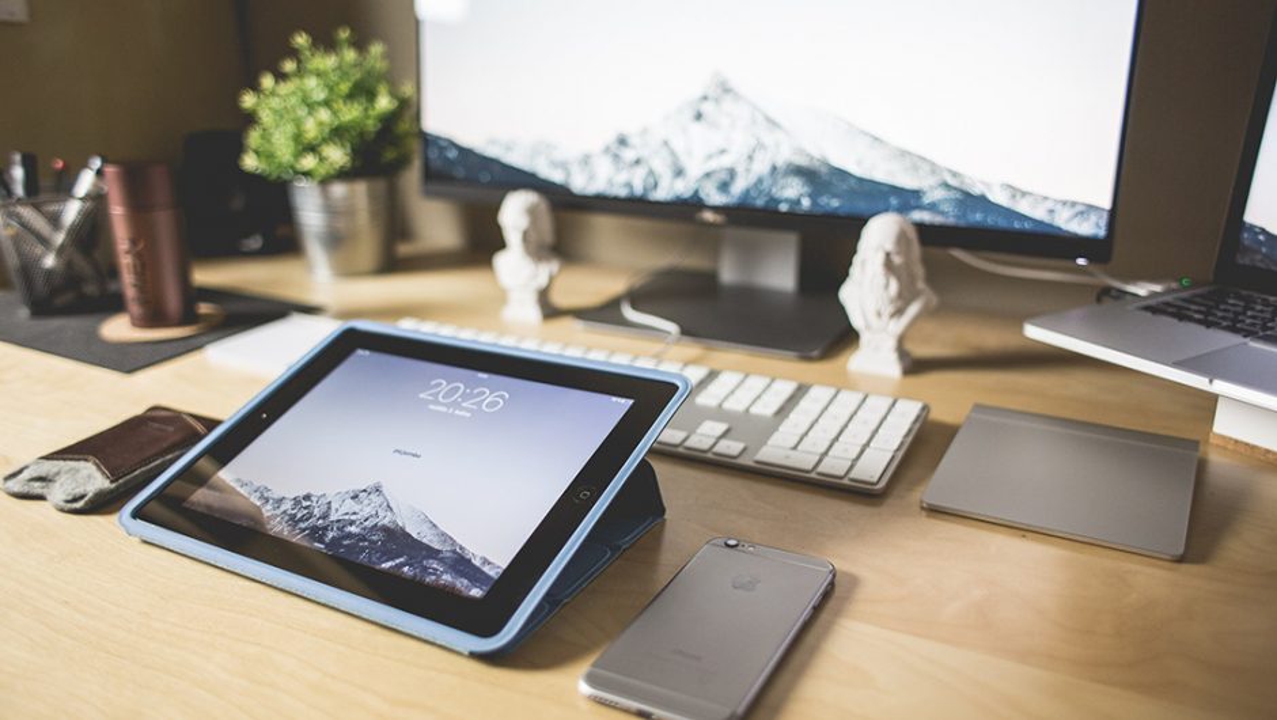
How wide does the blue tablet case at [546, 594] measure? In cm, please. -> ~16.1 cm
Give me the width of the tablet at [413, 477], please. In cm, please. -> ~17.3 cm
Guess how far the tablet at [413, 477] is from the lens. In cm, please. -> ~79.0 cm
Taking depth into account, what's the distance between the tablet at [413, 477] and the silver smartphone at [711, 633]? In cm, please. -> ~19.3 cm
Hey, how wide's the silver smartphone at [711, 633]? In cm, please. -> ~7.0 cm
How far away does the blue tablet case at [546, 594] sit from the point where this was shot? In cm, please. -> ~72.1 cm
